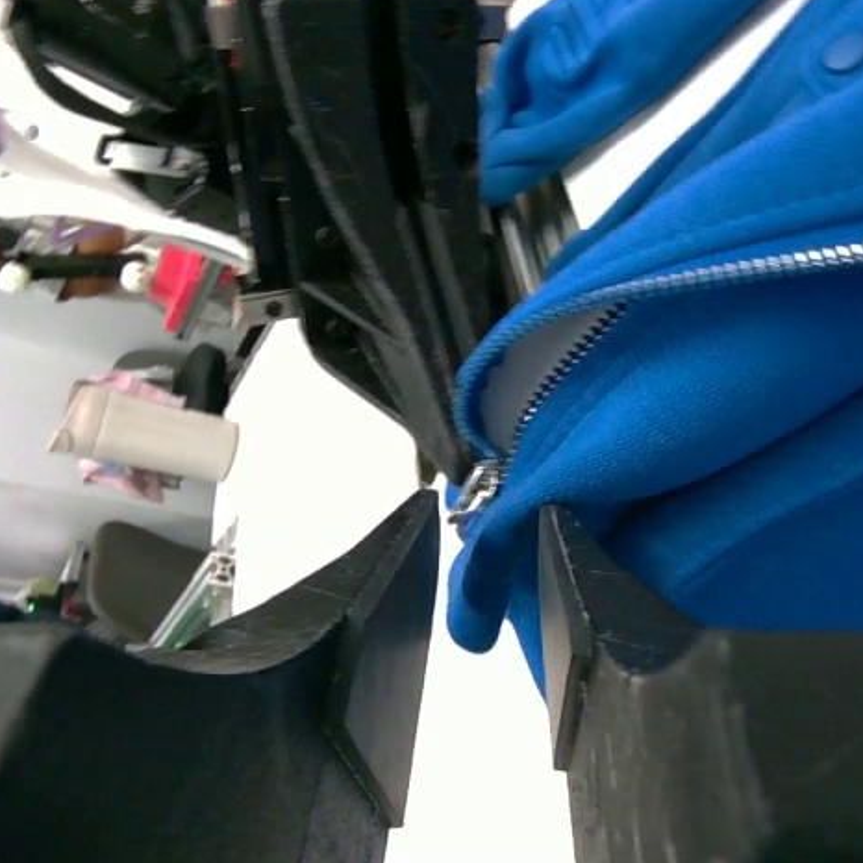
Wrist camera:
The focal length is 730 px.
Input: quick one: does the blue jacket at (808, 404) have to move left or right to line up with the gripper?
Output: left
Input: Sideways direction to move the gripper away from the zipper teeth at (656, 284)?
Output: left
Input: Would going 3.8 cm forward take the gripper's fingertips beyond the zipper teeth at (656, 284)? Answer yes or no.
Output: Yes.
